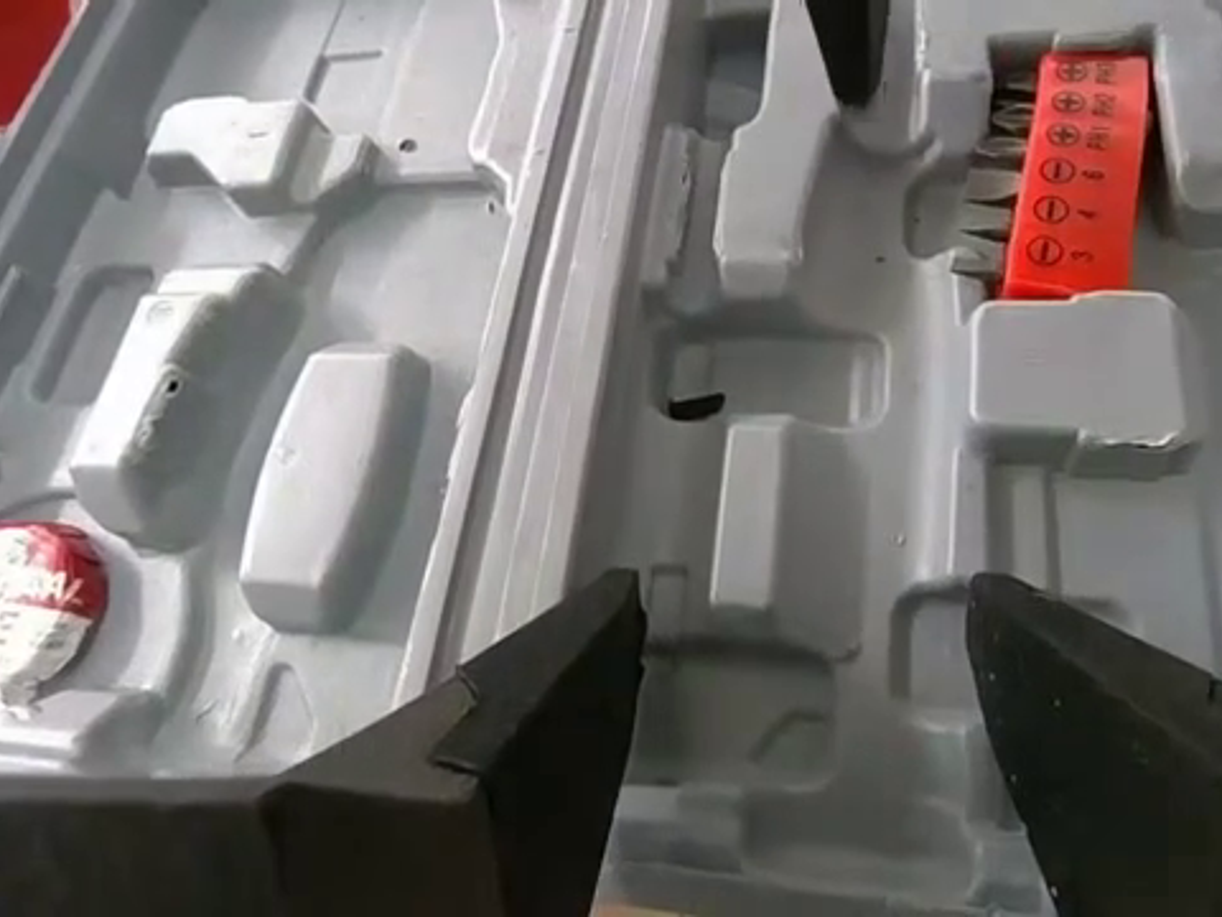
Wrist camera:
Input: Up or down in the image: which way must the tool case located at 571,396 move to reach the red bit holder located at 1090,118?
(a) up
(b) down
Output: a
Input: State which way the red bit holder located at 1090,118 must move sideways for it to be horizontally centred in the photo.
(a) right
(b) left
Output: b
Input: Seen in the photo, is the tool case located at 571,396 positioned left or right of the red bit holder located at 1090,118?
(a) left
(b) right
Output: a
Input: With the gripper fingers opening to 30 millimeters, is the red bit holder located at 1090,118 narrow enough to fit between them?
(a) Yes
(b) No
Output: a
